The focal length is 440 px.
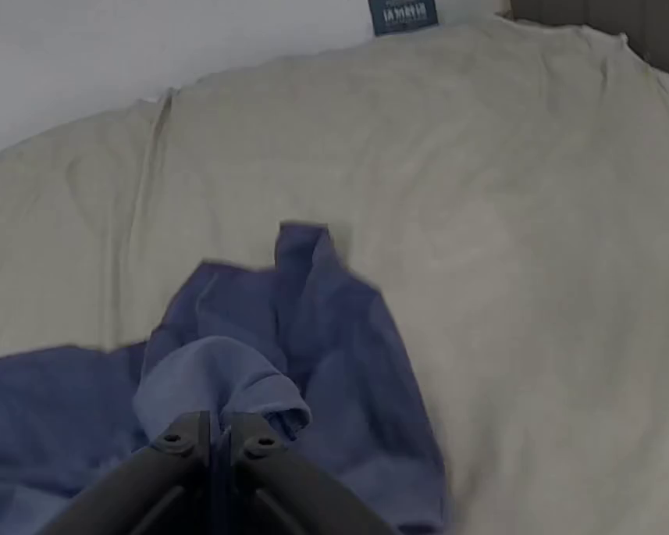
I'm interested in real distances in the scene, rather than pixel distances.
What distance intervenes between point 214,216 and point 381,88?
38.6 cm

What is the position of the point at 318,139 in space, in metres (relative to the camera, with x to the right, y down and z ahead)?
(-0.018, -0.176, 0.599)

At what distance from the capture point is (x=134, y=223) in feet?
1.671

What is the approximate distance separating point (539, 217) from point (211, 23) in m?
0.891

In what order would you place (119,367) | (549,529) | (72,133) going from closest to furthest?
(549,529)
(119,367)
(72,133)

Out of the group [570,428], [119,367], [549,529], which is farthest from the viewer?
[119,367]

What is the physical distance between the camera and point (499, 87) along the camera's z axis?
2.062 feet

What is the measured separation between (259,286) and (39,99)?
1019 millimetres

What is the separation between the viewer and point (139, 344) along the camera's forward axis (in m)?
0.362

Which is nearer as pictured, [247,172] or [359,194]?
[359,194]

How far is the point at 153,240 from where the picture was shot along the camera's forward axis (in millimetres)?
484

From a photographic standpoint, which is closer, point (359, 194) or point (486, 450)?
point (486, 450)

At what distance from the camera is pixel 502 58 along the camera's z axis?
0.713 metres

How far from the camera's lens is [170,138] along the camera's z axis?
0.701 m

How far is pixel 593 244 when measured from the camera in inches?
14.76

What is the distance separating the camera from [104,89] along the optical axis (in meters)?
0.965

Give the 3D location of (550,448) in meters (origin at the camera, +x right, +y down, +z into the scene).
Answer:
(0.149, 0.120, 0.266)

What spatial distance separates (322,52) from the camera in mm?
950

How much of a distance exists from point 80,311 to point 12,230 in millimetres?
299

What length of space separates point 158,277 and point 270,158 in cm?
23.7

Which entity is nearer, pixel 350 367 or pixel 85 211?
pixel 350 367

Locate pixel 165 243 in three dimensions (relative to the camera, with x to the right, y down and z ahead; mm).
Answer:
(-191, -26, 476)

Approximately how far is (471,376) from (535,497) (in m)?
0.100
